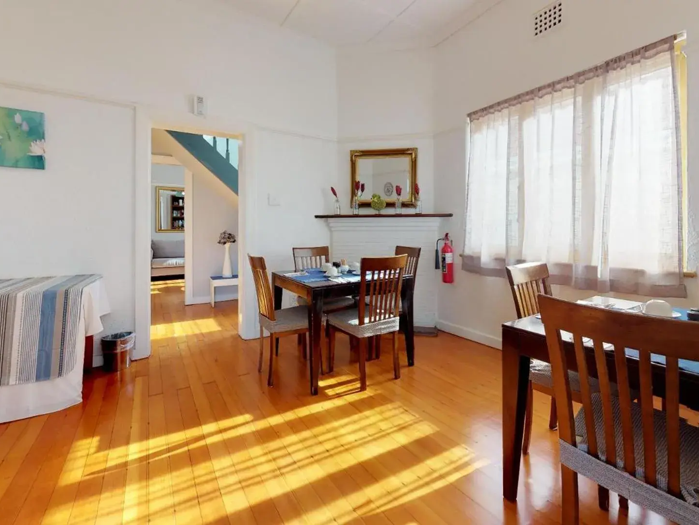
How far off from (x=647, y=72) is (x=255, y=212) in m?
3.26

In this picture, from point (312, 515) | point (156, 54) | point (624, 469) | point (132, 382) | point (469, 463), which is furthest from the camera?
point (156, 54)

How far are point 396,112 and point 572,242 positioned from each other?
2.36 metres

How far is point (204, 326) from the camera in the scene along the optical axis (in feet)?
14.3

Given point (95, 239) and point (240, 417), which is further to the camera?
point (95, 239)

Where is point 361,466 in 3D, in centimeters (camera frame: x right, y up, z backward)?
(6, -96, -175)

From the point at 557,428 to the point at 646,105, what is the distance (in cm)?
204

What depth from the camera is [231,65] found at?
3.67m

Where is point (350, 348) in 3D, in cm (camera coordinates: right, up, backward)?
(2, -79, -343)

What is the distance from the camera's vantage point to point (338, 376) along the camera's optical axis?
2.85 metres

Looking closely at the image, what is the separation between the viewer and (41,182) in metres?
2.91

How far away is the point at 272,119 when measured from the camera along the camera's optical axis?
389cm

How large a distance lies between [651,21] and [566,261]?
62.7 inches

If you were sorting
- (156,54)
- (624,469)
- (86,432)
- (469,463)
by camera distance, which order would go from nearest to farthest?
(624,469) < (469,463) < (86,432) < (156,54)

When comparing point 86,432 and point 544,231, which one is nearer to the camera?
point 86,432

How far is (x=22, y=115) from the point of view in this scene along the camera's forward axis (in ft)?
9.25

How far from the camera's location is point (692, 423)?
78.8 inches

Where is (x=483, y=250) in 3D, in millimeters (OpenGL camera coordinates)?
(1239, 114, -3373)

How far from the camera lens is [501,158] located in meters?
3.25

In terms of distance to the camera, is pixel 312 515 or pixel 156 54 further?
pixel 156 54

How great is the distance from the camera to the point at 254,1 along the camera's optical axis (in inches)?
140

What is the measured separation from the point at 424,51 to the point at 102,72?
3035 mm

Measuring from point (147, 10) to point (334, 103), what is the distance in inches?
73.7
